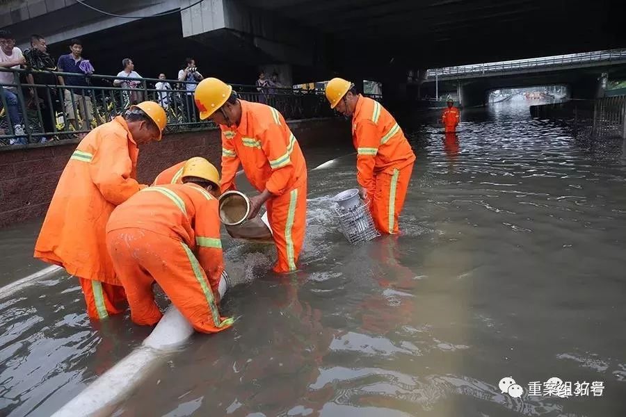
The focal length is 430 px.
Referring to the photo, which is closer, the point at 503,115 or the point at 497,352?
the point at 497,352

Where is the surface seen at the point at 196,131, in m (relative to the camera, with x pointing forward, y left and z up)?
(9.52, 2.56, 1.69)

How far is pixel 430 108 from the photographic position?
35.4 meters

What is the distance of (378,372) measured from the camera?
2.47m

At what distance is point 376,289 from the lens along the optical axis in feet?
11.7

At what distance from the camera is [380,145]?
4551 millimetres

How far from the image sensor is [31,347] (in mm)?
3061

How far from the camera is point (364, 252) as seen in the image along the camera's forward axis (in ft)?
14.4

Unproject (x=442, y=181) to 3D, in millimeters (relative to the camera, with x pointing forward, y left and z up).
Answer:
(7840, -2332, 484)

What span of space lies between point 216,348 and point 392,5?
44.1ft

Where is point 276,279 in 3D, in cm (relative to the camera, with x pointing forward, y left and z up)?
(391, 33, -64)

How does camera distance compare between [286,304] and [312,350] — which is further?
[286,304]

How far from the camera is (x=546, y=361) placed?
8.00 ft

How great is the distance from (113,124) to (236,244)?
2.21 meters

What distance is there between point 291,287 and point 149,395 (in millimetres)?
1536

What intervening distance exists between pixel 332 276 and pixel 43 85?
18.1ft

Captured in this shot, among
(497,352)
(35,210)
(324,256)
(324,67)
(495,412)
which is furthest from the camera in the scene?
(324,67)

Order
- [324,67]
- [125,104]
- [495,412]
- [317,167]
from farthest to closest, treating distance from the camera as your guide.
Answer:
[324,67]
[317,167]
[125,104]
[495,412]

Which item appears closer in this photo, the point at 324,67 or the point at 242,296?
the point at 242,296

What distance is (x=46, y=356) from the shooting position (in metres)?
2.94

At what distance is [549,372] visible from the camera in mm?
2338

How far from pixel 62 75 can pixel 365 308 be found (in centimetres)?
638

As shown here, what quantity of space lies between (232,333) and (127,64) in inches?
313
